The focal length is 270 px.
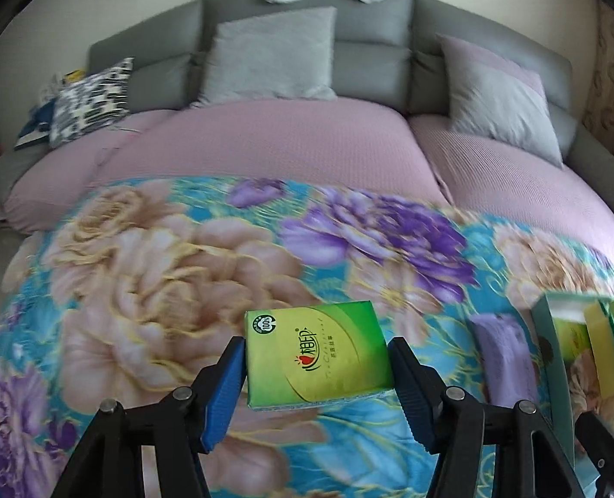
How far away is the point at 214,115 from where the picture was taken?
0.556 metres

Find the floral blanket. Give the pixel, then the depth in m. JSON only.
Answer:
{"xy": [152, 279], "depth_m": 0.223}

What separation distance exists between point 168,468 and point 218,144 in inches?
19.08

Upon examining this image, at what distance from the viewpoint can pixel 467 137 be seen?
0.535 meters

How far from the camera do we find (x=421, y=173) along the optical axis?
0.410 meters

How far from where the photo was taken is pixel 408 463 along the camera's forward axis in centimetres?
12.2

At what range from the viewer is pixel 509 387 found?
5.32 inches

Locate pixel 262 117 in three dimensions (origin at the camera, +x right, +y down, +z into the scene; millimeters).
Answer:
(-96, -284, 518)

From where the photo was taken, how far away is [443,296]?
0.704 ft

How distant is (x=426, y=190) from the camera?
378 millimetres

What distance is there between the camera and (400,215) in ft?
0.960

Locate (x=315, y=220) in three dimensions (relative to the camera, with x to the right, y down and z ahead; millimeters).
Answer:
(9, -30, 282)

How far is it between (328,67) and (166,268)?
701mm

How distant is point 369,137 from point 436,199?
17.6 centimetres

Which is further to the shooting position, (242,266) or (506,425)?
(242,266)

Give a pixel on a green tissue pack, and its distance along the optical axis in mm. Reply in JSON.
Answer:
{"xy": [319, 357], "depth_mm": 104}

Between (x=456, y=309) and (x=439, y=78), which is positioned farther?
(x=439, y=78)

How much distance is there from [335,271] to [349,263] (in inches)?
0.66
